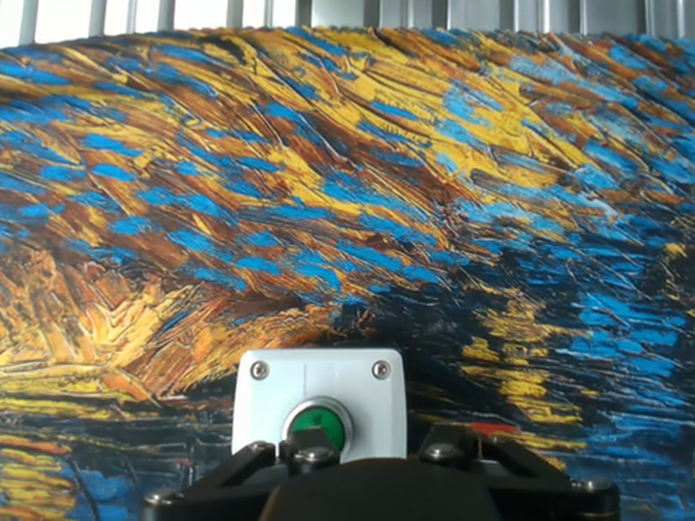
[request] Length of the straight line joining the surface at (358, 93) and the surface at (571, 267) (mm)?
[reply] 156 mm
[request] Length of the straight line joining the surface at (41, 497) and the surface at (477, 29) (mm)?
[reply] 350 mm
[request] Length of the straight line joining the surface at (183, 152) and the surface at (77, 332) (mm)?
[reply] 113 mm
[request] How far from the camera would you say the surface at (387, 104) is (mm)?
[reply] 375 mm
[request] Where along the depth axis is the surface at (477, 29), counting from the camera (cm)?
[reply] 37.9 cm
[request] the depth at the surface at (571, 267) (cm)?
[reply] 35.6 cm
